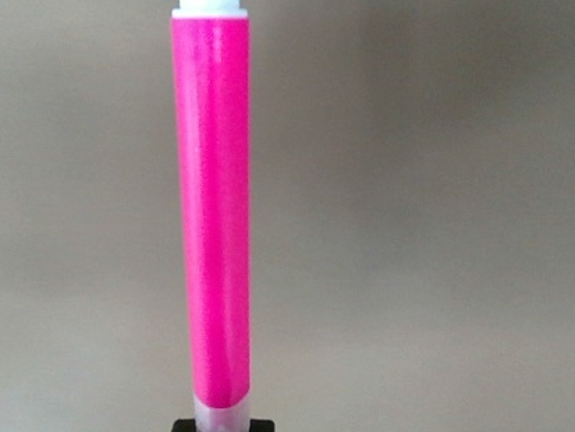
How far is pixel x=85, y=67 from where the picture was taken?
21.6 cm
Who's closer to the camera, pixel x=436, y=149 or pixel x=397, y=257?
pixel x=436, y=149
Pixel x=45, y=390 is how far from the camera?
36.2 cm
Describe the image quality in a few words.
slightly soft and grainy
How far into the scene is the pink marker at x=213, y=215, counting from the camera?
12.0 cm
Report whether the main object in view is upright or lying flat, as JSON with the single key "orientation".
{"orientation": "upright"}
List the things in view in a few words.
pink marker, black gripper tips, plain grey-brown background
